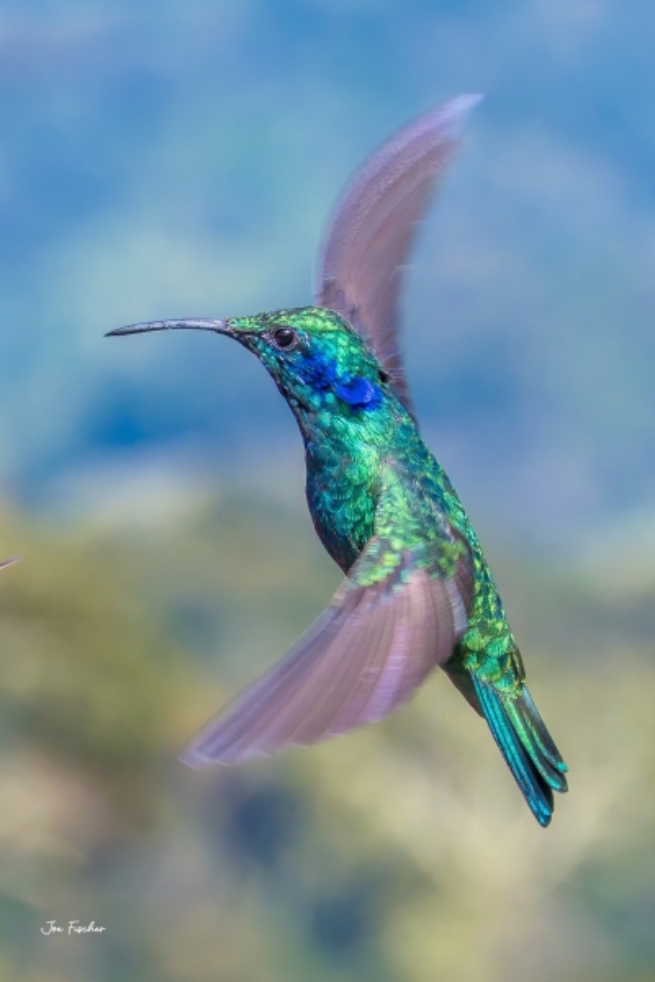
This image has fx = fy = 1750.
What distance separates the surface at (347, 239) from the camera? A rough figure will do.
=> 34 cm.
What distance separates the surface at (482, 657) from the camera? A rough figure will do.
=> 33 cm.
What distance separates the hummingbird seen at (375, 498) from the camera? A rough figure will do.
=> 30 cm.
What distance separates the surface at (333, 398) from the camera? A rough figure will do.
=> 30 cm.
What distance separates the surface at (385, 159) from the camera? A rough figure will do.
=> 34 cm.
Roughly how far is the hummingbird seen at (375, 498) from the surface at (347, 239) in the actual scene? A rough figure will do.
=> 7 cm.
